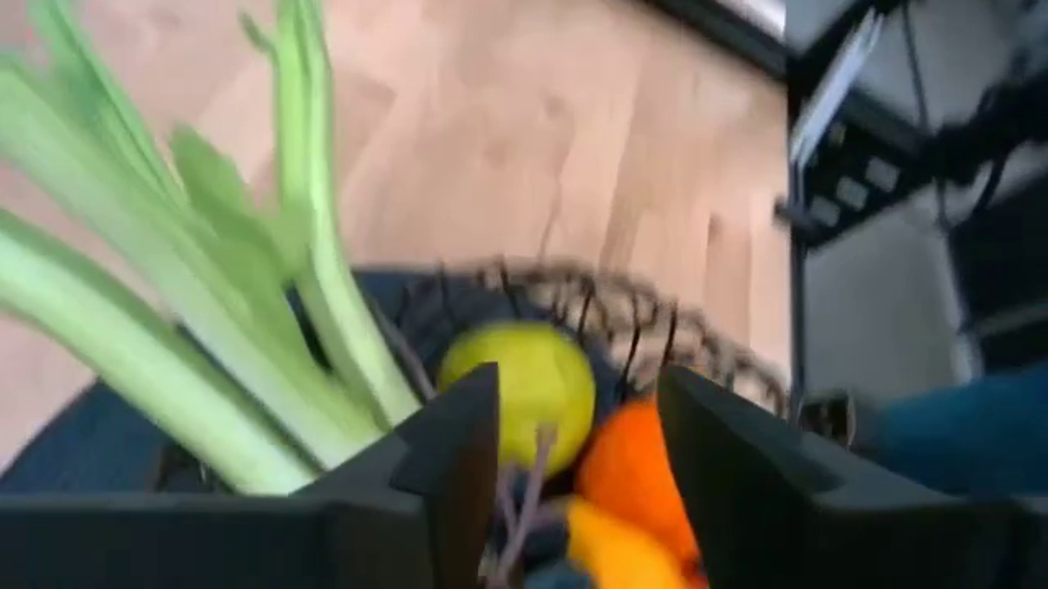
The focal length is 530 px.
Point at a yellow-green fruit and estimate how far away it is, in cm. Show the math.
Pixel: (547, 390)
Edges: (478, 331), (579, 451)
Apparent size = √((579 - 478)² + (451 - 331)²) = 157 px
True size ≈ 6.9 cm
Distance from the camera = focal length · true size / apparent size = 530 · 6.9 / 157 = 23.3 cm
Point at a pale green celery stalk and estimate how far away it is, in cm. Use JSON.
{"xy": [59, 292], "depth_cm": 12.6}
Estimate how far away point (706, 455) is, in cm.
8.3
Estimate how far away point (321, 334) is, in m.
0.176
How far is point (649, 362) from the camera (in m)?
0.290
